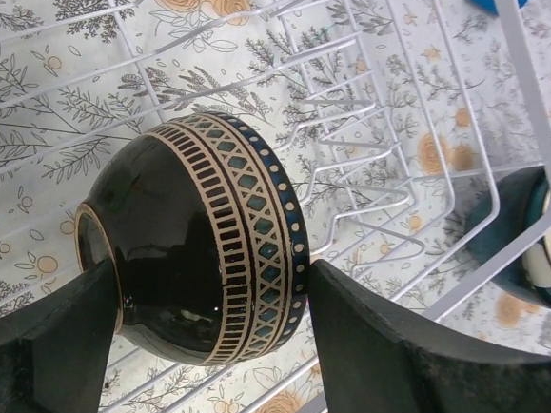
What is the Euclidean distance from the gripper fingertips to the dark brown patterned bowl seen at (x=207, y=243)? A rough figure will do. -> 1 in
